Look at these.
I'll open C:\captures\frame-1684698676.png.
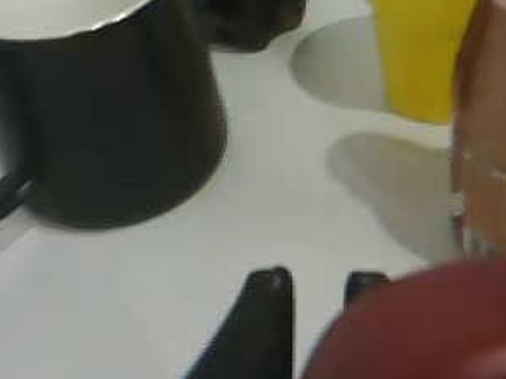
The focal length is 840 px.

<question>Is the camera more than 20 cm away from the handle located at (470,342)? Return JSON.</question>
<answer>{"result": false}</answer>
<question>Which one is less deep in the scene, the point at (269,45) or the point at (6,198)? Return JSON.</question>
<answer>{"result": "point at (6,198)"}</answer>
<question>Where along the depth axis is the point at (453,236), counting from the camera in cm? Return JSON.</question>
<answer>{"result_cm": 29.8}</answer>
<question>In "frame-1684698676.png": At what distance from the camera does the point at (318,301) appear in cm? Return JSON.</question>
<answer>{"result_cm": 28.8}</answer>
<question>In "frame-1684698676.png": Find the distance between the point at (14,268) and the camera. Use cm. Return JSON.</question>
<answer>{"result_cm": 31.9}</answer>
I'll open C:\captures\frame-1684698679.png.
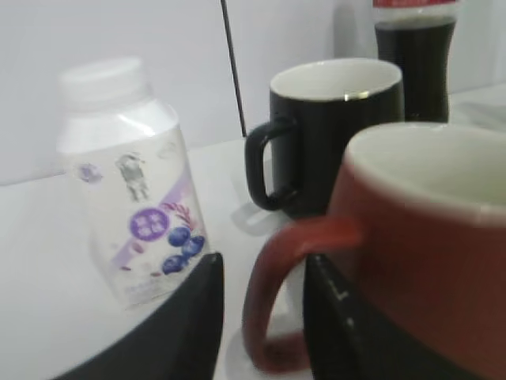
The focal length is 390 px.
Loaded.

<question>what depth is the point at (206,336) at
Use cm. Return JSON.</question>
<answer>{"result_cm": 9.0}</answer>
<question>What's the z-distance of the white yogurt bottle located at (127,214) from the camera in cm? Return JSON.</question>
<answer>{"result_cm": 18.9}</answer>
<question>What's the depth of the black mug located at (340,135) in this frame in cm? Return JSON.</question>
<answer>{"result_cm": 21.7}</answer>
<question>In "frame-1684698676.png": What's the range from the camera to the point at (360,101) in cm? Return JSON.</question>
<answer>{"result_cm": 36.3}</answer>
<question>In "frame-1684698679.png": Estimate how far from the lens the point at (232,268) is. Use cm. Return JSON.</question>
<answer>{"result_cm": 23.0}</answer>
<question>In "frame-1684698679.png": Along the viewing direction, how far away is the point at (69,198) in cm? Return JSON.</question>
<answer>{"result_cm": 33.2}</answer>
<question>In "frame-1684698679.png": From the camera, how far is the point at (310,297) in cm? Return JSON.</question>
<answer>{"result_cm": 10.2}</answer>
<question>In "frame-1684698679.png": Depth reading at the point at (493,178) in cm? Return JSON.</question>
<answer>{"result_cm": 13.6}</answer>
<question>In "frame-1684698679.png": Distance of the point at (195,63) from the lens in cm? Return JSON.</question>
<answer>{"result_cm": 36.3}</answer>
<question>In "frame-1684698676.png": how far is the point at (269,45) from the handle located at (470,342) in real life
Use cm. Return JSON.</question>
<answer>{"result_cm": 34.4}</answer>
